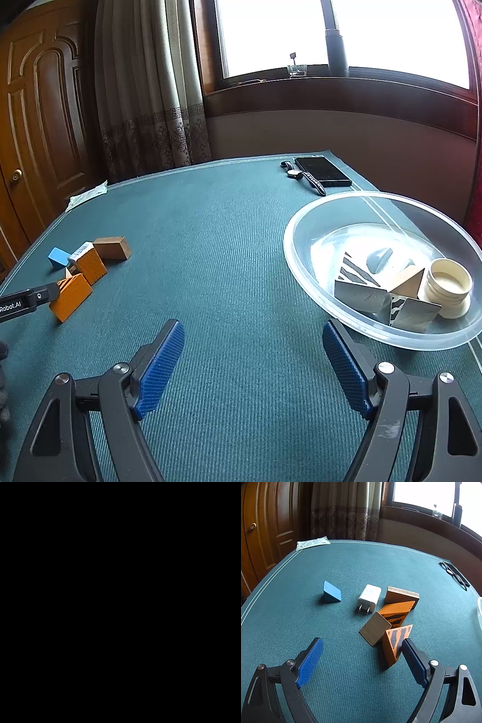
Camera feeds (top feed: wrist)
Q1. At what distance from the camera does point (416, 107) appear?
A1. It's about 16 in away.

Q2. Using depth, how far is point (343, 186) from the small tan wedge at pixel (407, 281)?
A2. Somewhere around 11 in.

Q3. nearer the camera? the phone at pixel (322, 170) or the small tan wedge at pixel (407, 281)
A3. the small tan wedge

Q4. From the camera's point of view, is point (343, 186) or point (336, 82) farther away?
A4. Looks like point (336, 82).

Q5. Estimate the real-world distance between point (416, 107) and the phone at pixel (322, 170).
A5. ~16 in

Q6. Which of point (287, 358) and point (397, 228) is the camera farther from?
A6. Point (397, 228) is further away.

